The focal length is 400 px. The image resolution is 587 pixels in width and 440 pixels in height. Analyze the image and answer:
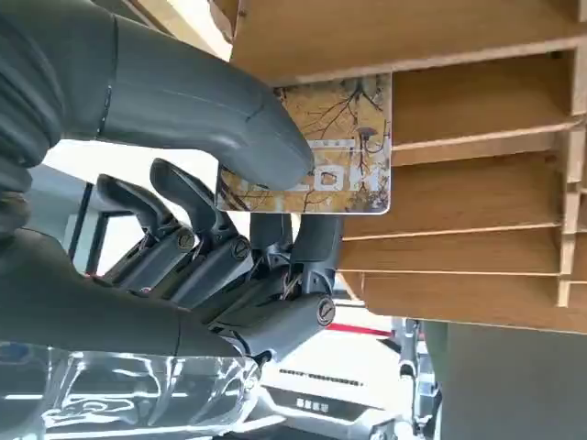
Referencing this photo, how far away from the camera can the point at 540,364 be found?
282mm

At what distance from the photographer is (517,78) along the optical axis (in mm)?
124

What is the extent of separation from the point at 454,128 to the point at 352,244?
0.320 ft

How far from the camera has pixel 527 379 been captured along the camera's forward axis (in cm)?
28.1

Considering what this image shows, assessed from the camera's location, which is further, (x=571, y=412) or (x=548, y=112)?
(x=571, y=412)

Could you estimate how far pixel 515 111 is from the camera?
12.1 centimetres

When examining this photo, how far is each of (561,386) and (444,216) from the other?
0.662ft

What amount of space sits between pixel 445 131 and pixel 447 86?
1.8cm

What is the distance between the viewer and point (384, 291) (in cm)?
22.7

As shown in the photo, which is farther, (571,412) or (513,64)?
(571,412)

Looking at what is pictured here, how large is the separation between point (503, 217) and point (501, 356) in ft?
0.620

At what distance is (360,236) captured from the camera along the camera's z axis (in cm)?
18.7

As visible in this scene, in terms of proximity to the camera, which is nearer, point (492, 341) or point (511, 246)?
point (511, 246)

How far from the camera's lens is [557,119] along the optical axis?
113mm

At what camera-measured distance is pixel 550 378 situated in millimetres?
276

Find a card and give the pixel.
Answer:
[345, 151]

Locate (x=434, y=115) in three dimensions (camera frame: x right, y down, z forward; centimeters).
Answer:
(4.9, -3.6, 13.6)

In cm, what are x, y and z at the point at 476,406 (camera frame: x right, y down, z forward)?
(13.6, 13.9, 28.8)
